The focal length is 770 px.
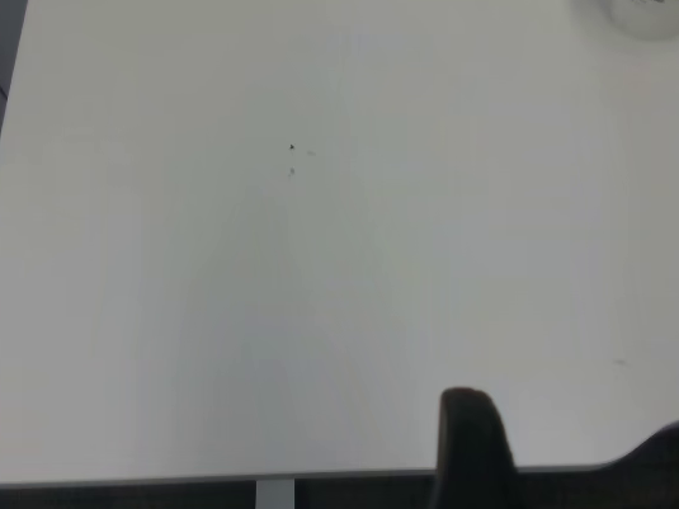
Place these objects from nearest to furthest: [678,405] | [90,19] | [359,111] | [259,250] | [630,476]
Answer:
[678,405] < [259,250] < [359,111] < [90,19] < [630,476]

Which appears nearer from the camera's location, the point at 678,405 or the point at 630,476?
the point at 678,405

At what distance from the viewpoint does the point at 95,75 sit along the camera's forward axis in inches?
23.37

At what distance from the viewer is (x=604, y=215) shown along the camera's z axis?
1.716 ft

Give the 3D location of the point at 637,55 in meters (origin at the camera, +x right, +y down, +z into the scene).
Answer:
(0.219, -0.147, 0.582)

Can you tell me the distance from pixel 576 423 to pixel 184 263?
267mm

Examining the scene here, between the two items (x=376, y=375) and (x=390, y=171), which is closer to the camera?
(x=376, y=375)

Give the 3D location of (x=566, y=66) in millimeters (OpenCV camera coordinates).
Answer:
(167, -138, 580)

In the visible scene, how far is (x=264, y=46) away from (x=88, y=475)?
1.100 feet

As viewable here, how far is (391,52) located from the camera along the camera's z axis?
0.593 metres

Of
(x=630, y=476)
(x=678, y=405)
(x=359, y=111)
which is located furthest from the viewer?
(x=630, y=476)

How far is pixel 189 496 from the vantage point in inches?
49.91

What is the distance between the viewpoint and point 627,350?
18.88 inches

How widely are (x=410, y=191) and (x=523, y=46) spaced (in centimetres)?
15.3

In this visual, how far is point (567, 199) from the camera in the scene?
0.529 m

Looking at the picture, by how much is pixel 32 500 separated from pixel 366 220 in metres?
1.012

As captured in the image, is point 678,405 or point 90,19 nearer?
point 678,405

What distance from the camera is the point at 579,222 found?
521 mm

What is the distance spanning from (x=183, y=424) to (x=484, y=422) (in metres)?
0.383

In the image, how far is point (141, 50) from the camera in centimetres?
60.3

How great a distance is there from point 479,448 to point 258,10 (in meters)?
0.562

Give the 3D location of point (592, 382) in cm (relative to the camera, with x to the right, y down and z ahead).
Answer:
(15.2, 7.8, 47.2)

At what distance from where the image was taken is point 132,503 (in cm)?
126.8
